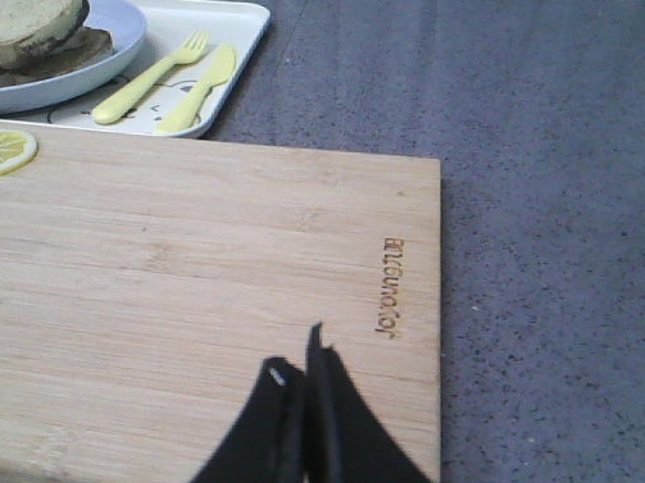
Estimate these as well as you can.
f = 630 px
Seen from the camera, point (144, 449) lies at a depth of 0.238 m.
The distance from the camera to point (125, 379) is 0.261 m.
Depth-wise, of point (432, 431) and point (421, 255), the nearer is point (432, 431).
